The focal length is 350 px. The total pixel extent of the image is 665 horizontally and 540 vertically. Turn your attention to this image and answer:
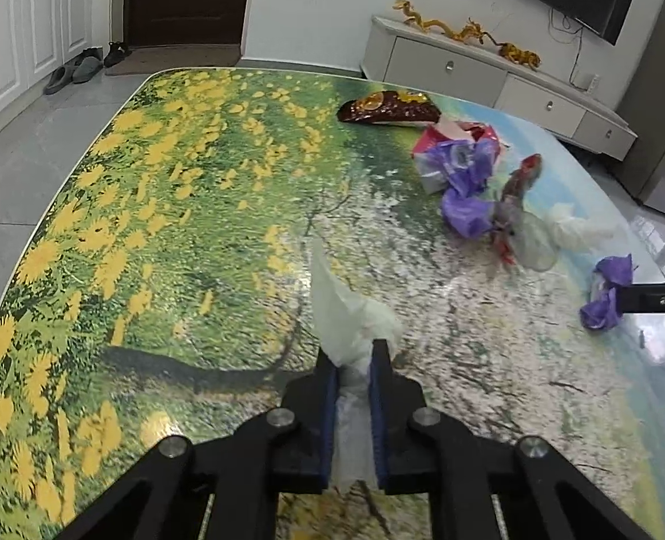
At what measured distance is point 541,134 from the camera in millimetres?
438

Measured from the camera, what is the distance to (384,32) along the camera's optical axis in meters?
1.23

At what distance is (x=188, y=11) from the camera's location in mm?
1662

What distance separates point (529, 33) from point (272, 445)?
215.0cm

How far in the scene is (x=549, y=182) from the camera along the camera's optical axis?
330 millimetres

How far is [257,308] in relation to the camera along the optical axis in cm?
16.9

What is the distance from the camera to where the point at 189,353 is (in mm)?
147

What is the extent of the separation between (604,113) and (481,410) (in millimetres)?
2271

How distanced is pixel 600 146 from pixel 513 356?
2298 millimetres

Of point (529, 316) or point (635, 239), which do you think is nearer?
point (529, 316)

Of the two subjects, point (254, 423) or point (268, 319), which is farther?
point (268, 319)

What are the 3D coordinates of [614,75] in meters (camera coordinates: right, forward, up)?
(1.872, 1.497, 1.293)

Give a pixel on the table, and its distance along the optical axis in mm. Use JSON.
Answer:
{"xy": [142, 238], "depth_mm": 184}

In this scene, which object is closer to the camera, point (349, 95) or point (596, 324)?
point (596, 324)

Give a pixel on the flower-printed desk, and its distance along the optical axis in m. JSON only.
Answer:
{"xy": [176, 193], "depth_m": 0.213}

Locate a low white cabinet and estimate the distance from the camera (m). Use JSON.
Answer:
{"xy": [479, 72], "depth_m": 1.340}

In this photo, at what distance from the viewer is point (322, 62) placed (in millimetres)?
1550

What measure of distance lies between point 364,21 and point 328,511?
1812mm

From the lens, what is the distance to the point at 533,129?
1.450ft

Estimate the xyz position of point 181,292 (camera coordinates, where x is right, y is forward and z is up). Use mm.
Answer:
(-77, 167, -12)
